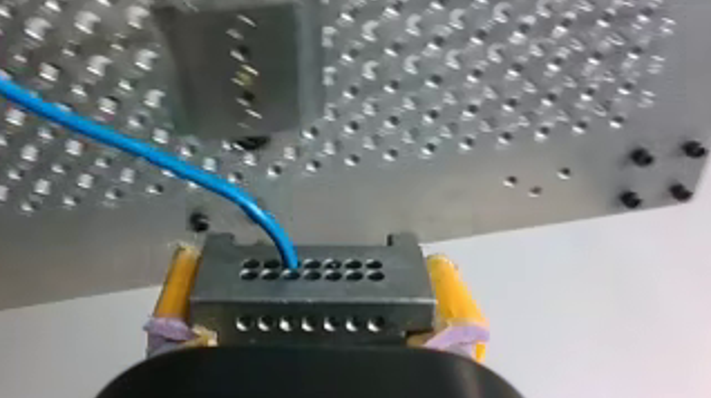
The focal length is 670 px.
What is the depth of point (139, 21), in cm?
28.3
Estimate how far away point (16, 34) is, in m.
0.279
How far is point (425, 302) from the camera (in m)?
0.112
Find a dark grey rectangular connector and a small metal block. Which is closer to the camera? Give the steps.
Dark grey rectangular connector: pixel (244, 48), depth ~ 17.2 cm
Small metal block: pixel (356, 296), depth ~ 11.2 cm
Compare the depths: 11.2 < 17.2
Closer to the camera: small metal block
